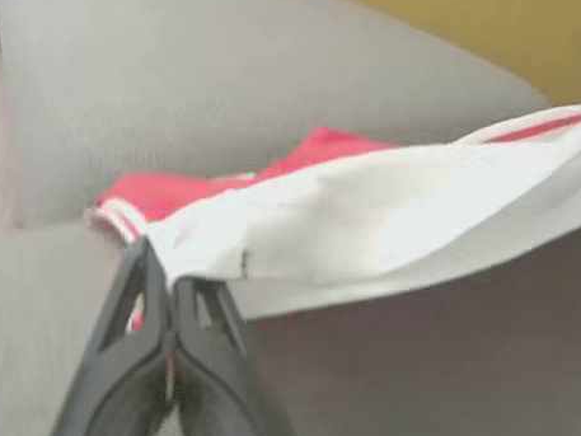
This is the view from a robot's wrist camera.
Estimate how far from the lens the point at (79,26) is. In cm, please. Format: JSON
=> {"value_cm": 75.3}
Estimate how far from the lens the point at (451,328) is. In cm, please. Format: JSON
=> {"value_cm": 28.7}
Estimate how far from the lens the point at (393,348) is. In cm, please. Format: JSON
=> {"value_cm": 27.0}
